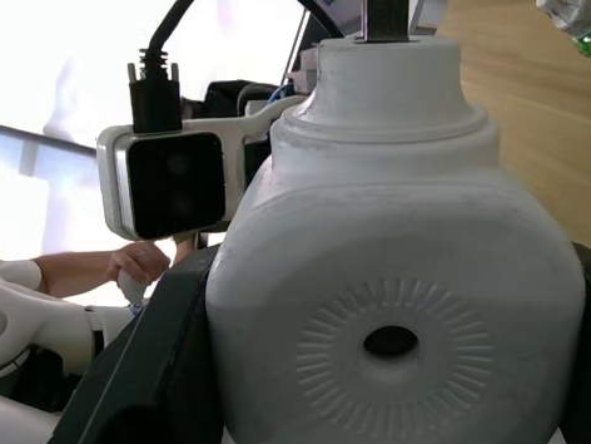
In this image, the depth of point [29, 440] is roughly 22.9 cm.
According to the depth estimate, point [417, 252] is 6.6 cm from the camera.
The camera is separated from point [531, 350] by 7.0 cm.
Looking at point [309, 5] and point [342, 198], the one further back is point [309, 5].
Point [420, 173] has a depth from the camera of 6.7 cm.
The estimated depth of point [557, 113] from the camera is 36.9 cm.
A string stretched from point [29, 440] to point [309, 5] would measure 24.1 cm.
